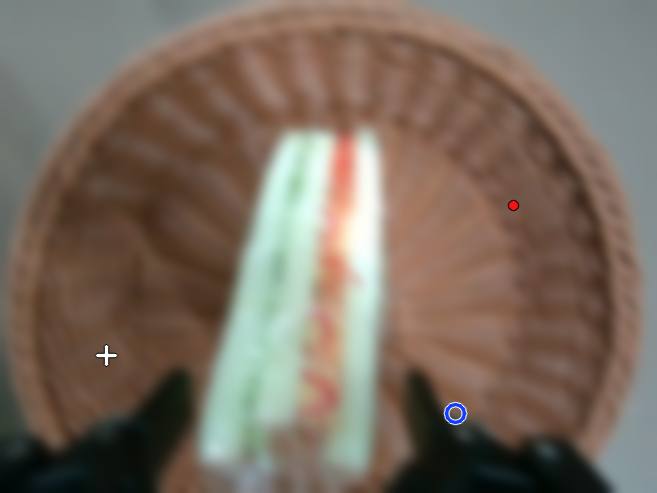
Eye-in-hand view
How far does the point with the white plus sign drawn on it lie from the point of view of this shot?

0.208 meters.

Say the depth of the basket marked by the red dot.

0.214 meters.

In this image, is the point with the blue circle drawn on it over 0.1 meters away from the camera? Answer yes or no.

Yes.

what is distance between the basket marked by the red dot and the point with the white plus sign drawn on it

0.231 meters.

